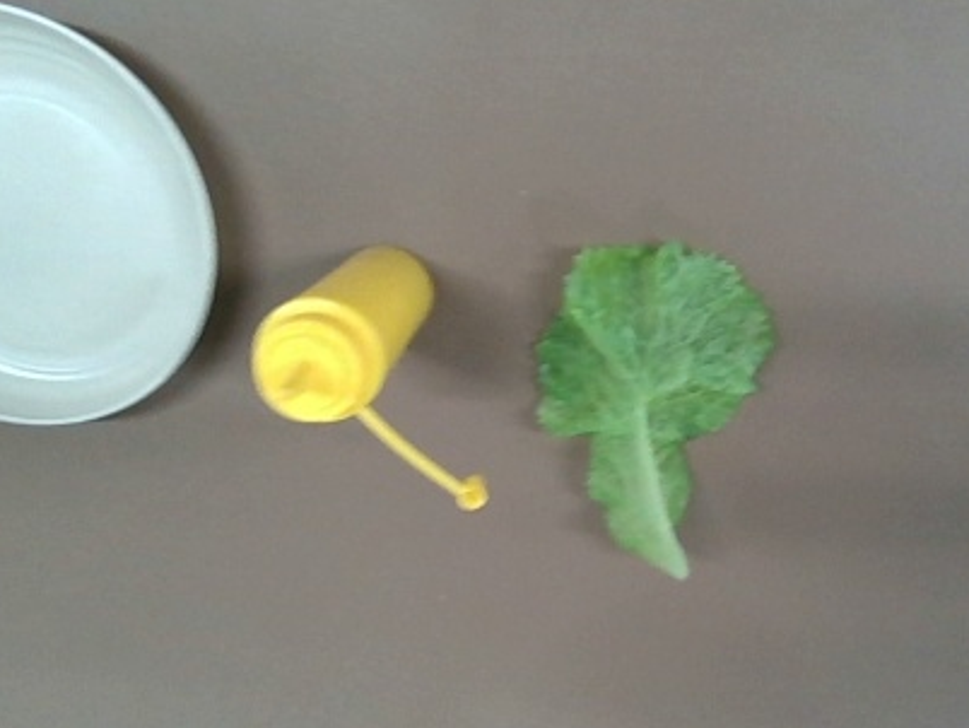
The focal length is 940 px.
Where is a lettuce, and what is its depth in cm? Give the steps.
Position in the image: (649, 360)
Endpoints: (597, 502), (691, 251)
Span in the image = sqrt((691 - 597)^2 + (502 - 251)^2) = 268 px
Actual span ≈ 13.8 cm
Distance = focal length * actual span / span in the image = 940 * 13.8 / 268 = 48.4 cm
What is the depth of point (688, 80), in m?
0.441
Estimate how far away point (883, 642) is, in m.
0.549
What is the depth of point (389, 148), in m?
0.451
